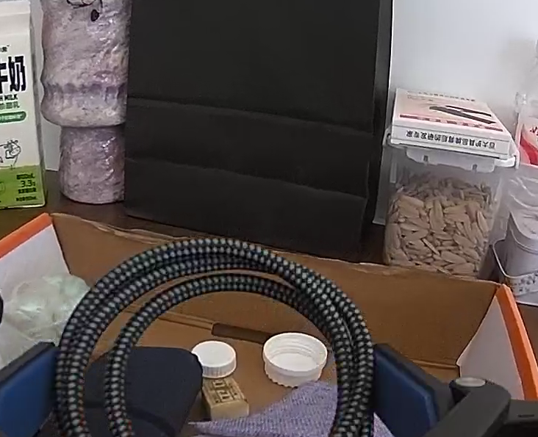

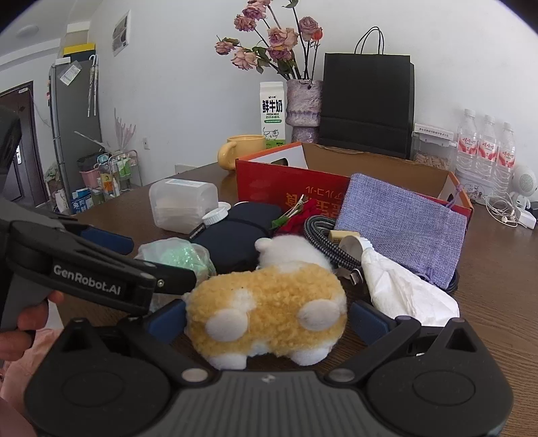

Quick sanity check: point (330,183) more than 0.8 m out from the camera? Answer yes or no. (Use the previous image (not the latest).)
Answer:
no
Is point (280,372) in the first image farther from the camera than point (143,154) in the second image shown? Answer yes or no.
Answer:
no
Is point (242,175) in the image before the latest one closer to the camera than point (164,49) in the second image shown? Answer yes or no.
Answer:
yes
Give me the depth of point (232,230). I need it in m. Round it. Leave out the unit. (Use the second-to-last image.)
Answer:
0.55
